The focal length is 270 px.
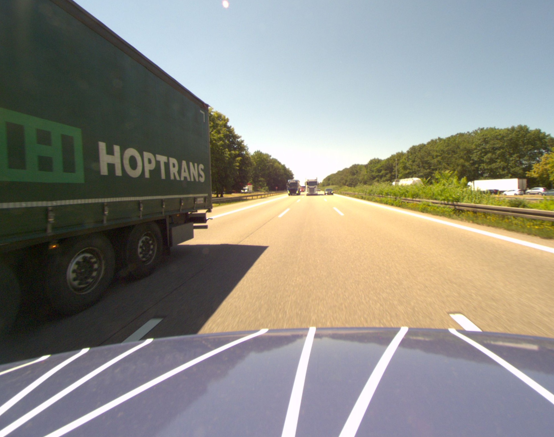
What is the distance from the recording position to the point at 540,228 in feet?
23.4

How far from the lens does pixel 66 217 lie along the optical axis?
3.62 m

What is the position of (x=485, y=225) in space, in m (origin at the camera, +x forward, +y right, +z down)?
(9.12, 7.69, 0.30)

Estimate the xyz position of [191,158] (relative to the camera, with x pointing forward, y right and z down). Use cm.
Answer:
(678, -202, -146)

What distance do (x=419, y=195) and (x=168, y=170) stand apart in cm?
1583

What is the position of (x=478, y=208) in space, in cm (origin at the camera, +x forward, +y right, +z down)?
(1000, 814, -38)

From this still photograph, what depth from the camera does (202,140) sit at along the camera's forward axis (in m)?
7.50

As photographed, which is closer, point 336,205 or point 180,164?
point 180,164

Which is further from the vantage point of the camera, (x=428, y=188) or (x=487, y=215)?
(x=428, y=188)

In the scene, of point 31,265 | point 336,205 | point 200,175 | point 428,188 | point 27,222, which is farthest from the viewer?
point 336,205

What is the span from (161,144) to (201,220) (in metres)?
2.96

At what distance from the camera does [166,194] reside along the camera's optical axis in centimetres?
573

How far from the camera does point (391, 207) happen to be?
18981 mm

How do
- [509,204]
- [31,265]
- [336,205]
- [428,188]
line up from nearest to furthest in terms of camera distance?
[31,265] → [509,204] → [428,188] → [336,205]

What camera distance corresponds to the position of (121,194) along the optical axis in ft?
14.6

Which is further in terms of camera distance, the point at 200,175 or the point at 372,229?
the point at 372,229

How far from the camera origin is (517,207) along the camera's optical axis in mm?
8798

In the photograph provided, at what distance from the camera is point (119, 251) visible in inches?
192

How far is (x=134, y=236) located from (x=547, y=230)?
10.4 metres

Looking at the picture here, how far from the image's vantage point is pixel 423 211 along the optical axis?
14.6 meters

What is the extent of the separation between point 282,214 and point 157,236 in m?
12.3

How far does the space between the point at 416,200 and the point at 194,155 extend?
14.5 meters

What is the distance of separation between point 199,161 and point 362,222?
777cm
